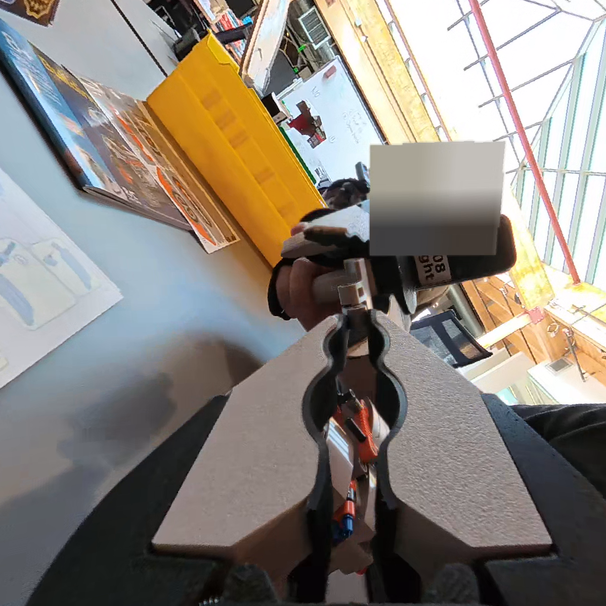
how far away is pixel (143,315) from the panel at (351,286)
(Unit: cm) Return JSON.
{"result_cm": 13.0}
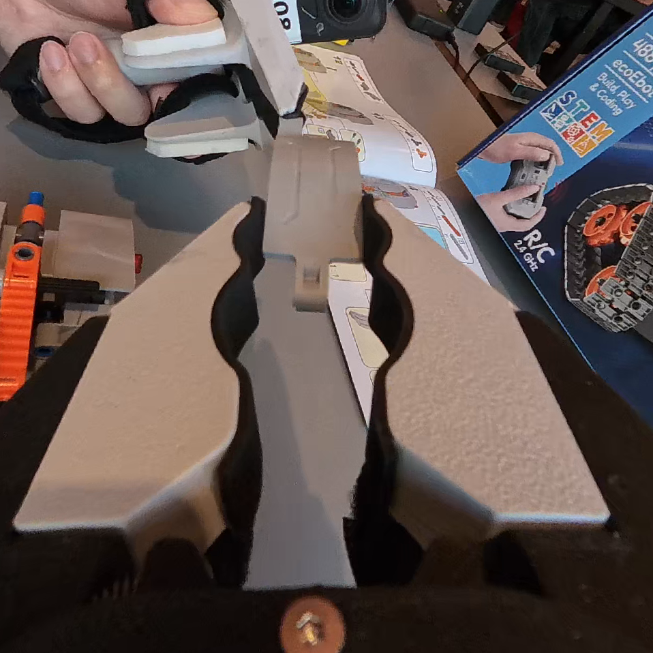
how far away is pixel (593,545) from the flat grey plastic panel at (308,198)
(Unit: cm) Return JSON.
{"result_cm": 9.4}
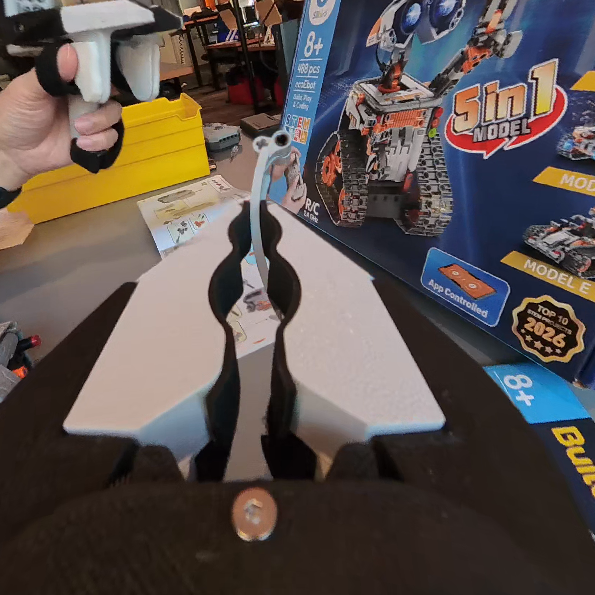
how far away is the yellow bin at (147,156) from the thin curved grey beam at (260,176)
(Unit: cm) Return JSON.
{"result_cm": 47.0}
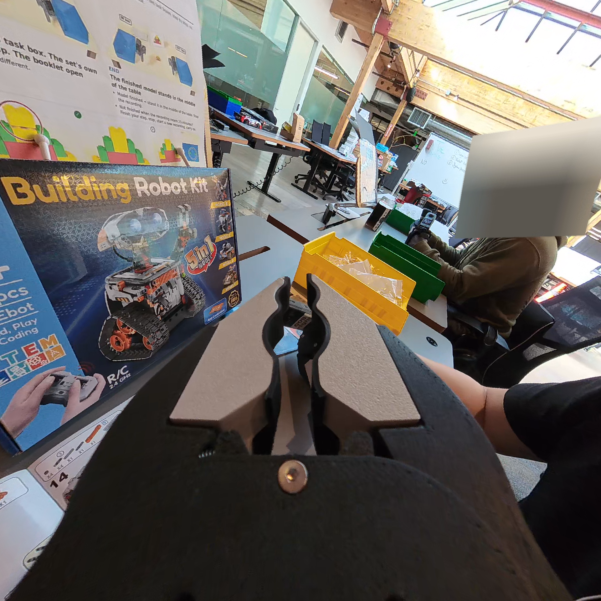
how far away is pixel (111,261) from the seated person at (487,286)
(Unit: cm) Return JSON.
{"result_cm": 115.1}
